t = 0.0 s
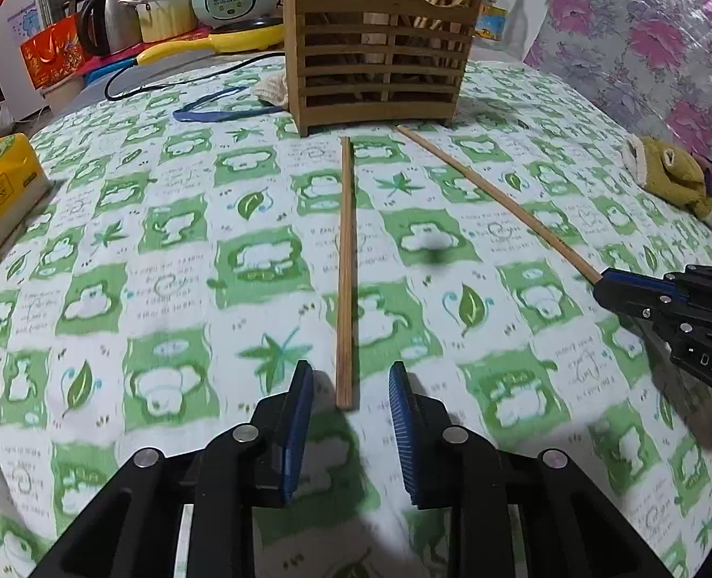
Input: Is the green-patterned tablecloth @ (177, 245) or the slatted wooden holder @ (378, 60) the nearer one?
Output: the green-patterned tablecloth
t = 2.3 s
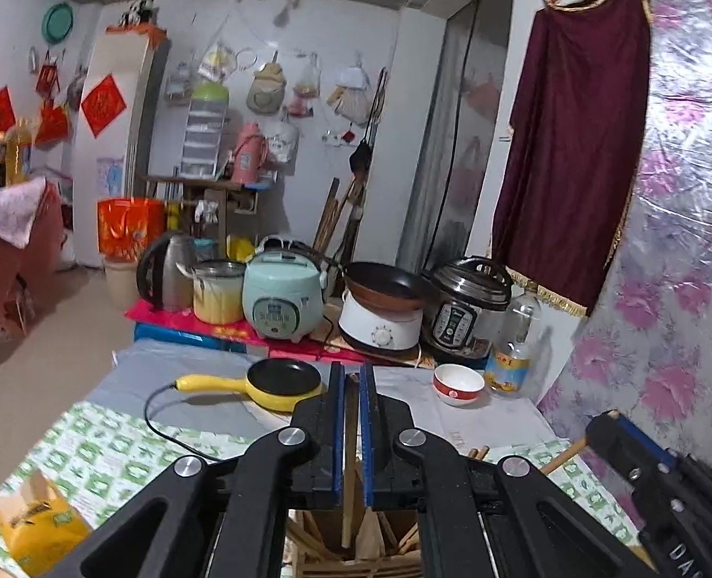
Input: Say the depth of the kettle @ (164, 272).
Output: 84.0 cm
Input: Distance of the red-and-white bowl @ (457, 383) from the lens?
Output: 70.6 cm
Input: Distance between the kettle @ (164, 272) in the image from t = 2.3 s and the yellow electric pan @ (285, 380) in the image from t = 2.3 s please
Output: 51.2 cm
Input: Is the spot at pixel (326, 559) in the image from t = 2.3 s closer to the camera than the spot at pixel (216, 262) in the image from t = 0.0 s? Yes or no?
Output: no
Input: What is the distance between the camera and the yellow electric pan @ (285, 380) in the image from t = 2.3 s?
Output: 63.2 cm
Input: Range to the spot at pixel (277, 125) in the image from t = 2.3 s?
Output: 203.3 cm
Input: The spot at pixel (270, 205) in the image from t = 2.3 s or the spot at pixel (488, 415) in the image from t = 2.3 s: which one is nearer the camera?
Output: the spot at pixel (488, 415) in the image from t = 2.3 s
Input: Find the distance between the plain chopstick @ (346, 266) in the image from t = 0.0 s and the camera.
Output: 16.1 cm
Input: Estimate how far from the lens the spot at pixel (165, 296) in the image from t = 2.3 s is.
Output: 86.3 cm
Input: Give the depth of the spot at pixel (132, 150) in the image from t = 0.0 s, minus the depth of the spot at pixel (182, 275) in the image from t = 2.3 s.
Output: -63.0 cm
